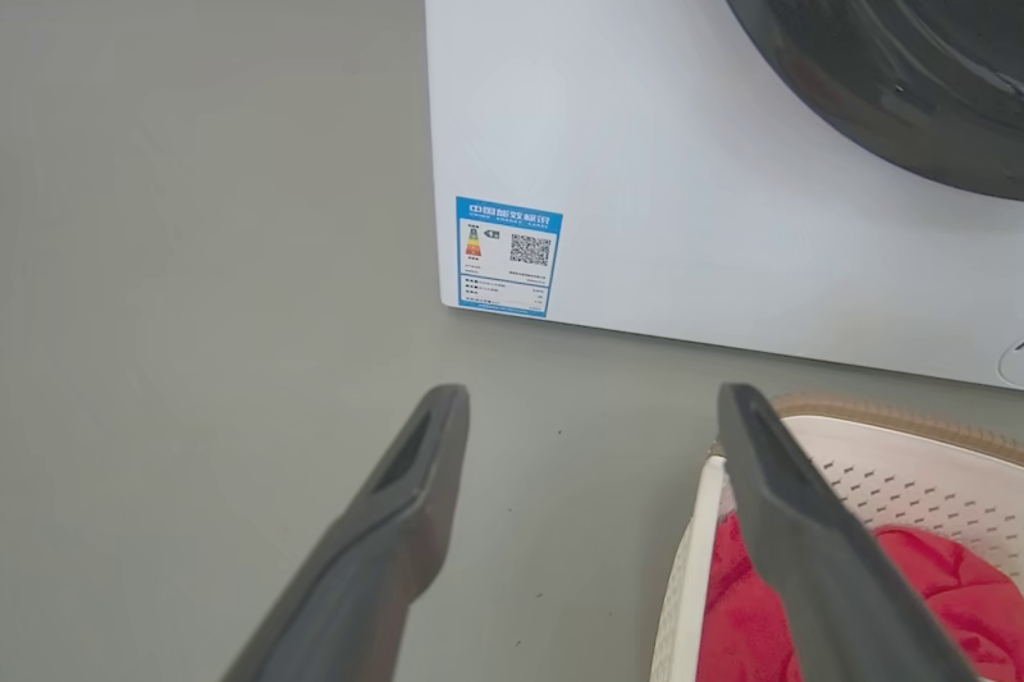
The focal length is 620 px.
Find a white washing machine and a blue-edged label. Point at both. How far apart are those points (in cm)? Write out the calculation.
White washing machine: pixel (938, 122), depth ≈ 28.0 cm
Blue-edged label: pixel (506, 234), depth ≈ 39.5 cm
Offset in the image plane ≈ 21.8 cm
Depth offset = 39.5 − 28.0 = 11.5 cm
Total distance = √(offset in the image plane² + depth offset²) = √(21.8² + 11.5²) = 24.6 cm
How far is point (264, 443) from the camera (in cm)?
41.1
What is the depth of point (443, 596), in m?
0.371
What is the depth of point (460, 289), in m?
0.445
